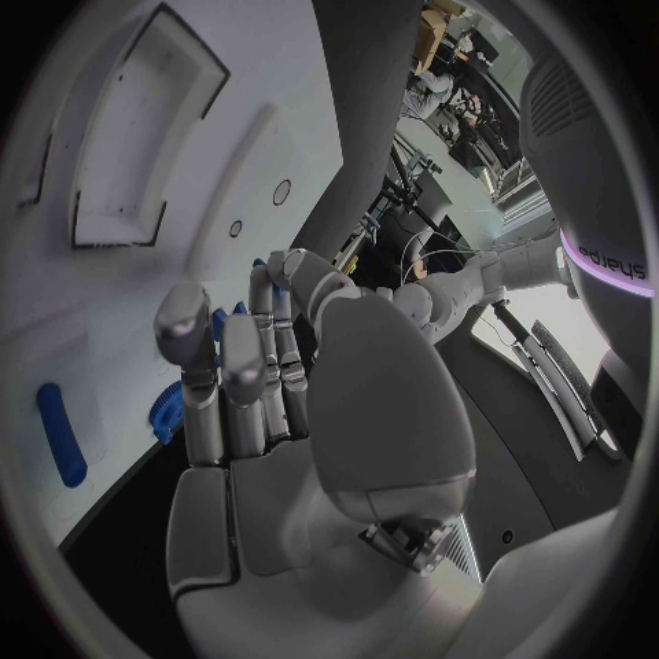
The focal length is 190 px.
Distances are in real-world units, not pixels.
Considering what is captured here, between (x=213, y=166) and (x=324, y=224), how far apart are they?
27.7cm

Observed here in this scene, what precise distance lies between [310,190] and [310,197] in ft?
0.038

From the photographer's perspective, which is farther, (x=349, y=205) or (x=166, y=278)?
(x=349, y=205)

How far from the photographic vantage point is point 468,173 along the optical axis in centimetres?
195.3

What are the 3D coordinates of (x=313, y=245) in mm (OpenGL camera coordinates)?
(-23, 136, -359)

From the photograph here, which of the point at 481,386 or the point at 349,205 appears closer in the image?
the point at 349,205

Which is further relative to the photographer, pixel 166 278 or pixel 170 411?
pixel 170 411

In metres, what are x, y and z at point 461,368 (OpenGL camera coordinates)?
(1.543, -0.361, -1.728)

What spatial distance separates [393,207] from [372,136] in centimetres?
130.1

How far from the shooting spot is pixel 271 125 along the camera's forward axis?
0.286 feet

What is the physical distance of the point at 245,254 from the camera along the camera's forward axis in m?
0.158

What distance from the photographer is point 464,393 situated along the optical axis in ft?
4.989

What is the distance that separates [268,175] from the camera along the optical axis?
11.7cm

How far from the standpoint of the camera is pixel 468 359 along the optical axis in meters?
1.726

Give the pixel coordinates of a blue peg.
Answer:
(58, 433)

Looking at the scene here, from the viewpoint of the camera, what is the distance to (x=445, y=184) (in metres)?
2.145

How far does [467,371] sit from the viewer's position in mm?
1654

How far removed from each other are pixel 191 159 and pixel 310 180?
139mm
